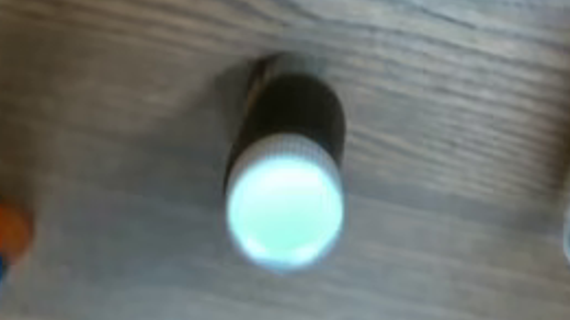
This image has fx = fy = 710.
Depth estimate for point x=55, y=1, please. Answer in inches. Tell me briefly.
10.6 inches.

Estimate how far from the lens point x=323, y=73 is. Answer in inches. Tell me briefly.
Maybe 10.9 inches.

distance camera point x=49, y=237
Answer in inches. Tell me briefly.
About 11.5 inches from the camera.

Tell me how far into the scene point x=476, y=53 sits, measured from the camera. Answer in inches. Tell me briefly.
Depth: 10.8 inches.

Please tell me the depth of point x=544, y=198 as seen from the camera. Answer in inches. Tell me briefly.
Maybe 11.5 inches.

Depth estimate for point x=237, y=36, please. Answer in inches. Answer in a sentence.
It's about 10.7 inches away.

